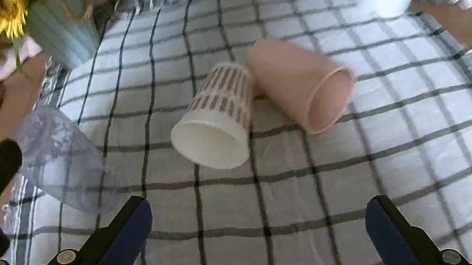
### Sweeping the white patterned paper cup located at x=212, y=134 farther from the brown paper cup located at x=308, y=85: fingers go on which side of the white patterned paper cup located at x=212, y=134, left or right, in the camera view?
right

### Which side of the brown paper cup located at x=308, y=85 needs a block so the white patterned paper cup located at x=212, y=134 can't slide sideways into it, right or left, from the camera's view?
left

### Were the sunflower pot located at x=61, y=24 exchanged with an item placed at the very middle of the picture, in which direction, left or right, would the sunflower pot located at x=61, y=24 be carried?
right

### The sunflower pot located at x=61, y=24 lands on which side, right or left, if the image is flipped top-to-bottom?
left

